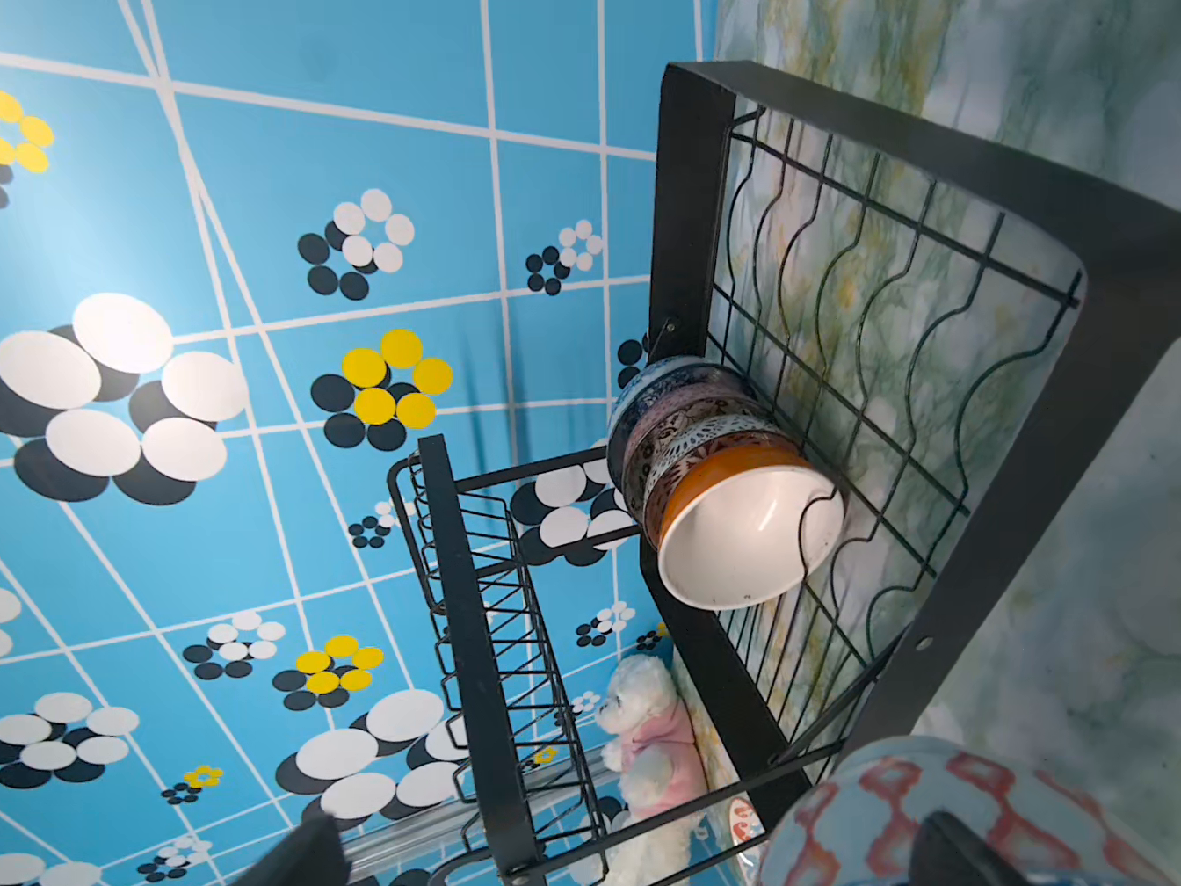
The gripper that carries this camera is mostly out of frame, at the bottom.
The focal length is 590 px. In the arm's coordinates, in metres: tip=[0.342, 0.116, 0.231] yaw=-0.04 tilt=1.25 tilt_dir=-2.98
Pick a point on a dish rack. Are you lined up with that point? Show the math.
Dish rack: at (797, 170)
Where the gripper would land if lowered vertically: right of the picture
Gap right in the picture ≈ -0.285 m
Gap up in the picture ≈ 0.039 m
Picture right, in the arm's axes = (cos(yaw), sin(yaw)) = (cos(-0.04), sin(-0.04)) = (0.999, -0.040)
Picture up, in the arm's axes = (-sin(yaw), cos(yaw)) = (0.040, 0.999)
Move = gap right · picture right + gap up · picture up = -0.285 · (0.999, -0.040) + 0.039 · (0.040, 0.999) = (-0.283, 0.050) m
Target = tip + move = (0.342, 0.116) + (-0.283, 0.050) = (0.059, 0.166) m
Length of the move = √((-0.283)² + 0.050²) = 0.287 m
Lined up (within 0.02 m)? 0.287 ≥ 0.02, so no
